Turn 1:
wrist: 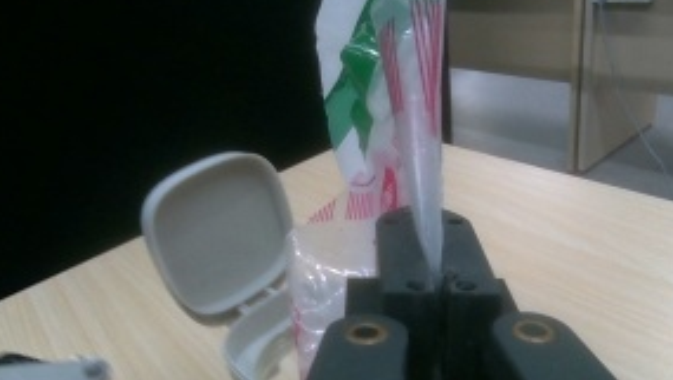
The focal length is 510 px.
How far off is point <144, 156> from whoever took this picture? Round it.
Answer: ~95 centimeters
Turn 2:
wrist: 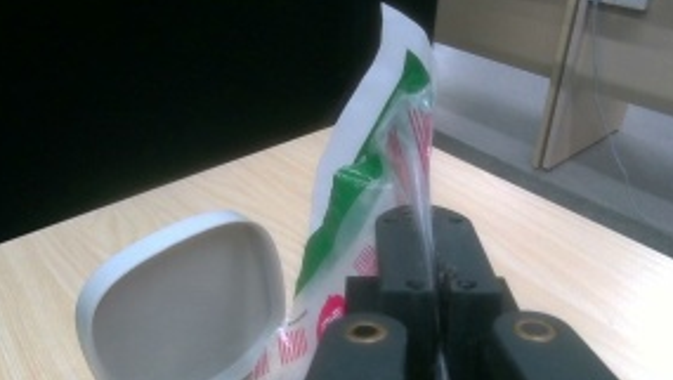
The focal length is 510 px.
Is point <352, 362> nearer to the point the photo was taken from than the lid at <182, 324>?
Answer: yes
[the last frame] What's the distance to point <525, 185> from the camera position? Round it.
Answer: ~180 centimeters
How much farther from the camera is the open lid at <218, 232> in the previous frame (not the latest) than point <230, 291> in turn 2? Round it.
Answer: 6 centimeters
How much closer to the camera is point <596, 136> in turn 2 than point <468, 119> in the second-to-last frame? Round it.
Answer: 52 centimeters
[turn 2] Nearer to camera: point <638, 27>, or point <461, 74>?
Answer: point <638, 27>
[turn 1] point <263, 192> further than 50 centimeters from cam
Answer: no
